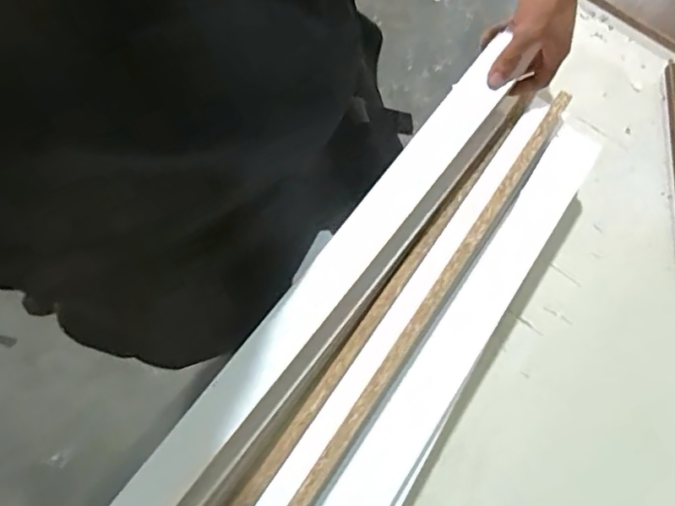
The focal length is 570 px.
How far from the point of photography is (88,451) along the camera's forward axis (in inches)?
55.63

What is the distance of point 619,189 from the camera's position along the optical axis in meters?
0.66

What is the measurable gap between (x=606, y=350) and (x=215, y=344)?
0.44m

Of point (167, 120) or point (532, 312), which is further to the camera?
point (532, 312)

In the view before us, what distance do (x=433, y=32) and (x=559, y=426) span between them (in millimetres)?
1330

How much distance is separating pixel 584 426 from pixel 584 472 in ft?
0.15

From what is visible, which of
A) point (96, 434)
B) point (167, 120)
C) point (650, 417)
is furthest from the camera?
point (96, 434)

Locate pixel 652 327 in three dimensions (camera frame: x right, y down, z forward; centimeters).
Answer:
(36.3, 8.4, 61.9)

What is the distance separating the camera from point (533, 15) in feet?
1.74

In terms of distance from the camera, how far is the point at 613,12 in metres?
0.72

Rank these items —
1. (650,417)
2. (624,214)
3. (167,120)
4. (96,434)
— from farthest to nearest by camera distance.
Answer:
(96,434) → (624,214) → (650,417) → (167,120)

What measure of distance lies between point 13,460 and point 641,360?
4.541 ft

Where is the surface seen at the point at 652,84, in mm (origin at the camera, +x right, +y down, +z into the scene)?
(416, -221, 693)

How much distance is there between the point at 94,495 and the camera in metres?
1.37

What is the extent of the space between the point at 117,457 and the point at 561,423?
3.628ft

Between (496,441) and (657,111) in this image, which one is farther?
(657,111)

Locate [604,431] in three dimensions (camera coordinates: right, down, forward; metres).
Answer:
(0.288, 0.189, 0.591)

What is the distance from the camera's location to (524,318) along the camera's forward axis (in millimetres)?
641

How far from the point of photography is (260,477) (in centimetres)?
58.7

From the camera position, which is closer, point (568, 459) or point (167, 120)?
point (167, 120)

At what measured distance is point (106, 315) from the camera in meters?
0.51

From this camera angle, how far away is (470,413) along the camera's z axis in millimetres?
631

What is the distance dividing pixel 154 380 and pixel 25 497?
36.7cm
